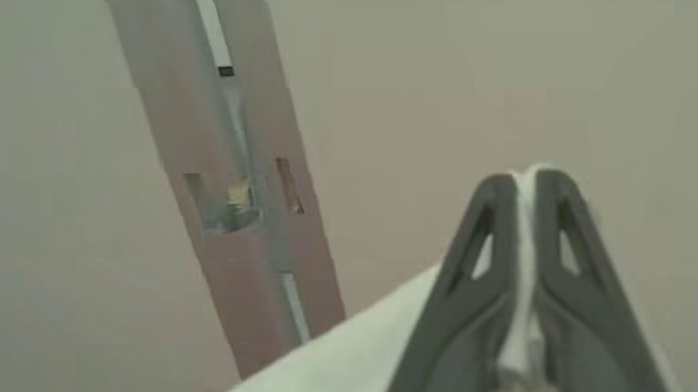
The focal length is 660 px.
Comparing pixel (466, 138) with pixel (670, 84), the object at greater depth is pixel (466, 138).
The distance between the lens and pixel (240, 130) is 37.2 centimetres.
Relative to the camera, pixel (236, 182) sits at a depth of 38.6 centimetres.
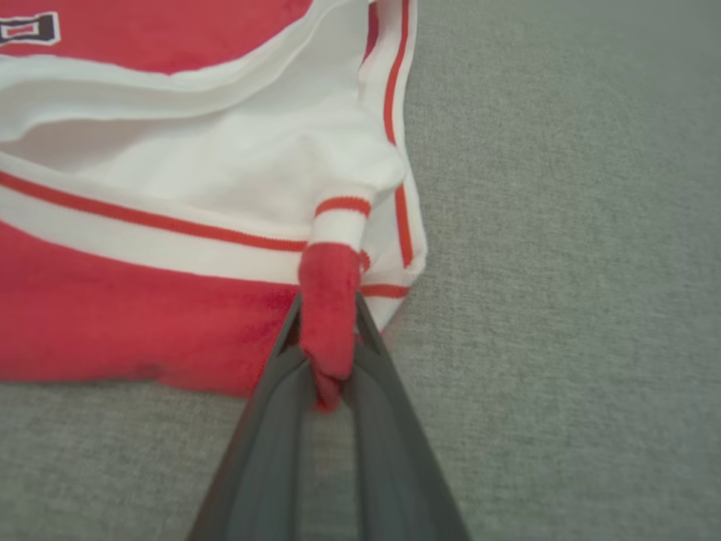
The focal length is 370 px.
Comparing pixel (404, 317) with pixel (671, 279), the object at greater depth is pixel (671, 279).
The distance between the lens and pixel (53, 20) is 14.2 centimetres.
Relative to the camera, pixel (25, 68) sits at a depth of 7.8 centimetres.
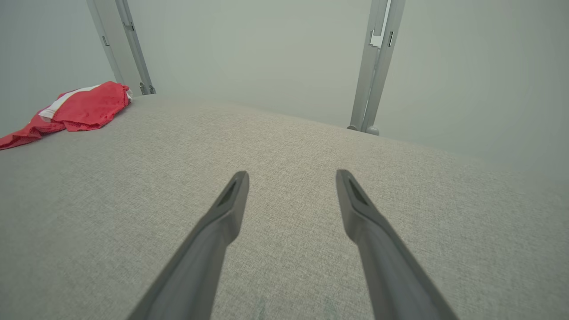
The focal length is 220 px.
Comparing pixel (221, 41) with pixel (209, 143), the object at greater depth is pixel (221, 41).
The distance between the lens and pixel (465, 35) is 47.2 centimetres.
Relative to the camera, pixel (424, 34) sits at a depth of 50.7 centimetres.
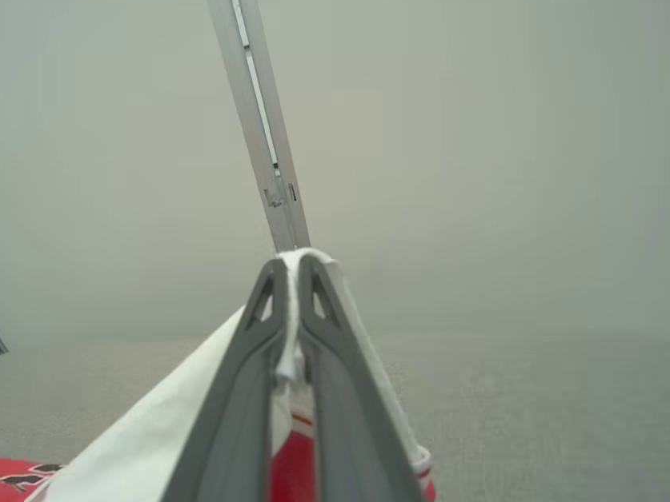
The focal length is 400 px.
Comparing pixel (443, 404) with pixel (80, 193), the object at greater depth is pixel (80, 193).
The distance between the lens and pixel (149, 35) is 63.4 centimetres.
Relative to the camera, pixel (668, 306) sits at a depth of 76.8 centimetres.
